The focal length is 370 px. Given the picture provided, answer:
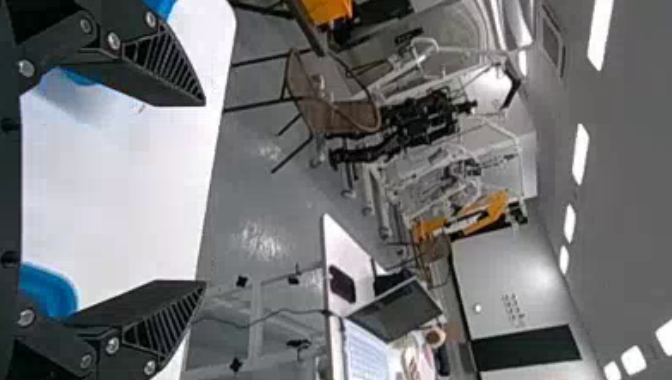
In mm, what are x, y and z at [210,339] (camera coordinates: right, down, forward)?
(-509, 607, 1499)

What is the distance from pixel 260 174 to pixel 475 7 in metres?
3.815

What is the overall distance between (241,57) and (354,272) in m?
1.836

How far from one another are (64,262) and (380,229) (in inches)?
164.86

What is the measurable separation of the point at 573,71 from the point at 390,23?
7.338 feet

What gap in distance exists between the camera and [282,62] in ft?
10.439

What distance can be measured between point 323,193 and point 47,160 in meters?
2.817

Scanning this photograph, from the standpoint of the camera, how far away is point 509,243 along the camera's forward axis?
24.251ft

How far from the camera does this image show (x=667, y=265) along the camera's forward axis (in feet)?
12.051

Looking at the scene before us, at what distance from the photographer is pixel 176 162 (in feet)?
1.716

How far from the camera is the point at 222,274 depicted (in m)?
1.772

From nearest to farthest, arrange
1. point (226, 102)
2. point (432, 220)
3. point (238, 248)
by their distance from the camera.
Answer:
1. point (238, 248)
2. point (226, 102)
3. point (432, 220)

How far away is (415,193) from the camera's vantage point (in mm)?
5449

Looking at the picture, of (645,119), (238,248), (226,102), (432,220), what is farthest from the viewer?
(432,220)

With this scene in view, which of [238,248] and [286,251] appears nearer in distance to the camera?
[238,248]

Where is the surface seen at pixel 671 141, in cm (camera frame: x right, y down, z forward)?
(275.1, -39.5, 306.0)

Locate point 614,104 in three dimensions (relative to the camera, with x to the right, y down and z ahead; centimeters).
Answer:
(277.4, -85.7, 370.7)

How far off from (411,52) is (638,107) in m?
2.096

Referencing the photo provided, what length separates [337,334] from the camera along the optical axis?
0.966 m

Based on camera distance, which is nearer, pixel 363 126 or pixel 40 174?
pixel 40 174

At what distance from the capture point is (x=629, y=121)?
139.27 inches

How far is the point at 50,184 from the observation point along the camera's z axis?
35.4 cm

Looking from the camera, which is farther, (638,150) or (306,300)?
(638,150)
